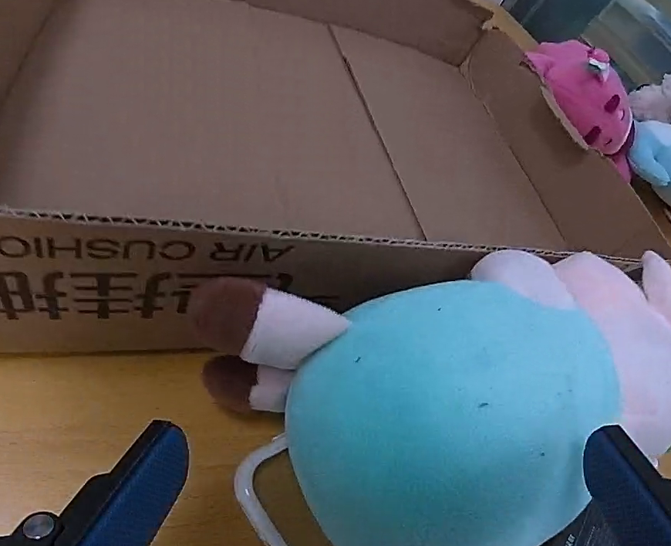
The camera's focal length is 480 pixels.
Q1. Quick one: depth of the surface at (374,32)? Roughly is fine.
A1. 44 centimeters.

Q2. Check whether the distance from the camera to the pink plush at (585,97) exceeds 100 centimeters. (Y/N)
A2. N.

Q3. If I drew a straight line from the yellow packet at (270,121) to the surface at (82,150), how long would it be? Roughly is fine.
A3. Yellow packet not found.

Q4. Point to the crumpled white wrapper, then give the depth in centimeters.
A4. No crumpled white wrapper in view.

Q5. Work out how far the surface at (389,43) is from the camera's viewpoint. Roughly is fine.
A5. 45 centimeters.

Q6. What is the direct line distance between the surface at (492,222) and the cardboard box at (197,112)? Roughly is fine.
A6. 22 centimeters.

